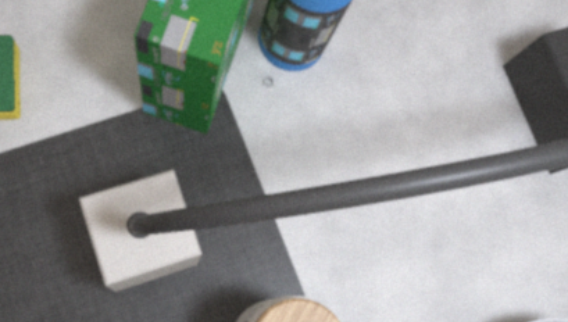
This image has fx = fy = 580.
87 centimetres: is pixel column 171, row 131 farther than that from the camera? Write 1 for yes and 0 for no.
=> 0
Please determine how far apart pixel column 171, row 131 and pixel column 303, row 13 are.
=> About 16.1 centimetres apart.
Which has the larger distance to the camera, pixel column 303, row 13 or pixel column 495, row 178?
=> My answer is pixel column 303, row 13.
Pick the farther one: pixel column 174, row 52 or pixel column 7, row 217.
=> I'd go with pixel column 7, row 217.
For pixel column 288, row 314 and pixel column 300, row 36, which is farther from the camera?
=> Pixel column 300, row 36 is further.
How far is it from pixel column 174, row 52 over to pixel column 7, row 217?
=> Looks like 22.5 centimetres.
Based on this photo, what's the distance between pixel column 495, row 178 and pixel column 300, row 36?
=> They're about 26.9 centimetres apart.
